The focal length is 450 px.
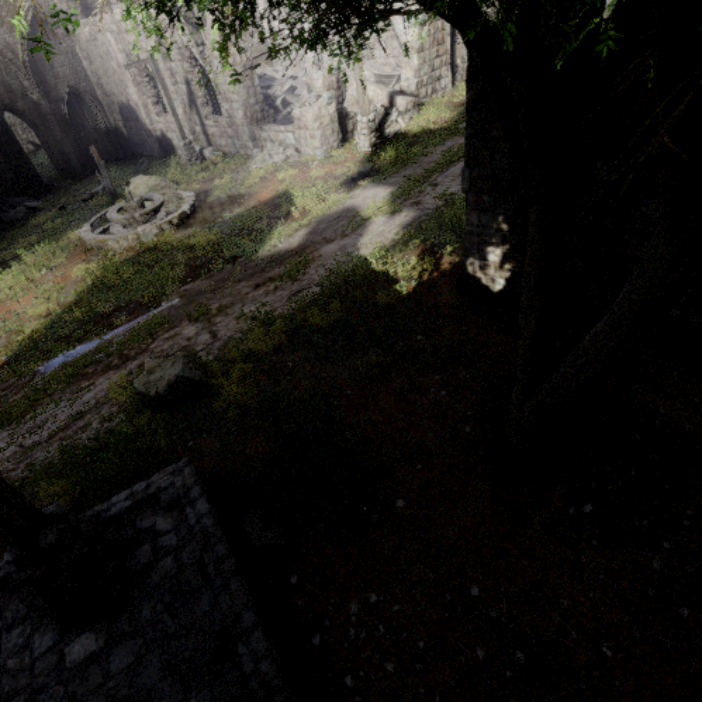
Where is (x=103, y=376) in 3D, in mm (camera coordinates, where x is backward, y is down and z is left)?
(-10038, 564, 5501)

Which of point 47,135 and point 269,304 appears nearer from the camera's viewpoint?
point 269,304

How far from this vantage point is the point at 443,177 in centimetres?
1469

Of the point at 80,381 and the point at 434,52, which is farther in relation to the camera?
the point at 434,52

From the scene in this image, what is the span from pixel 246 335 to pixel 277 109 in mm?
22359

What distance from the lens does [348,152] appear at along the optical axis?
18711 mm

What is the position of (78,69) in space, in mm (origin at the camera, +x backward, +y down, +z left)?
(-28367, -17312, 16817)

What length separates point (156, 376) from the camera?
9.32 meters

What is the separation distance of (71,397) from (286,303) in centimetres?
505

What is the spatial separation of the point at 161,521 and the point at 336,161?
51.4 feet

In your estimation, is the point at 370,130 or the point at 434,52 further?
the point at 434,52

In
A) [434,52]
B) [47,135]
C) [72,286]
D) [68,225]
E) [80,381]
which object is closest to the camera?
[80,381]

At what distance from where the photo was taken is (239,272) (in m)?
12.4

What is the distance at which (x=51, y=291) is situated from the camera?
1409 cm

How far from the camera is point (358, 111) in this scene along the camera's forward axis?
2048cm

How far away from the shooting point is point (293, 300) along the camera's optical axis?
1082 cm

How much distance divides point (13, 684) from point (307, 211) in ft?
42.8

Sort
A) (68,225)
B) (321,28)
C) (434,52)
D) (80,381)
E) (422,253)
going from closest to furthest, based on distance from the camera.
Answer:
(321,28), (80,381), (422,253), (68,225), (434,52)

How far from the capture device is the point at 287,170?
58.8 ft

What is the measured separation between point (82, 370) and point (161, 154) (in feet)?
74.3

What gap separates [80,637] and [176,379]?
479cm

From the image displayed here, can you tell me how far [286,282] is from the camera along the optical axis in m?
11.6

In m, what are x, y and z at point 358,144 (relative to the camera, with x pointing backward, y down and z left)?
(-18.54, -8.41, -0.28)
